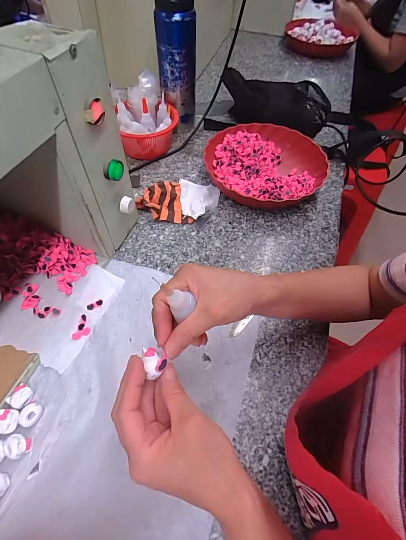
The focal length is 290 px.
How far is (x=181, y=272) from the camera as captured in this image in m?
0.273

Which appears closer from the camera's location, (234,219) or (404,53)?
(234,219)

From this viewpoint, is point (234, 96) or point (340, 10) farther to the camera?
point (340, 10)

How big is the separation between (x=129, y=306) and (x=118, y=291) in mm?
32

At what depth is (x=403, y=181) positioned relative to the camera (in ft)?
4.298

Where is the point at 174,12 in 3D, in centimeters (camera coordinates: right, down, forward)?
(-5.2, -46.8, 52.3)

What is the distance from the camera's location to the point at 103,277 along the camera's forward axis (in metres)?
0.454

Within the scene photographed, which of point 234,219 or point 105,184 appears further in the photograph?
point 234,219

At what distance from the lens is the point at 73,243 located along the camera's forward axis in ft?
1.540

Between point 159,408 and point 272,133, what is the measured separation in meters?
0.625

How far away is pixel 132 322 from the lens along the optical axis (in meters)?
0.422

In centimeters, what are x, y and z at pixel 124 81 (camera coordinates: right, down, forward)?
(-21.8, -52.4, 79.9)

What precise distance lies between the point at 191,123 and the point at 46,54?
489mm

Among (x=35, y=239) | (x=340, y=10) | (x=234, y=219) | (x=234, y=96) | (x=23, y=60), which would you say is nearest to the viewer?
(x=23, y=60)

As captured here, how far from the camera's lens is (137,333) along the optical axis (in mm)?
411

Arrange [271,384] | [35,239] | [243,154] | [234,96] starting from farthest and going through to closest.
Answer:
[234,96] → [243,154] → [35,239] → [271,384]

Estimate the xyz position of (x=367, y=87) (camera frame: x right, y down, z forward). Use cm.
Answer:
(67.1, -74.5, 117.7)

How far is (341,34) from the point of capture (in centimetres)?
102.6

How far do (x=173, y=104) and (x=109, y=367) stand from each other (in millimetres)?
575

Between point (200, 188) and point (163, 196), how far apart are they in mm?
77

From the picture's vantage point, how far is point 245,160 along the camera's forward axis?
625 mm

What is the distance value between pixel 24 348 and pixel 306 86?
2.648 feet

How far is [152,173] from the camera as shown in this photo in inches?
24.37
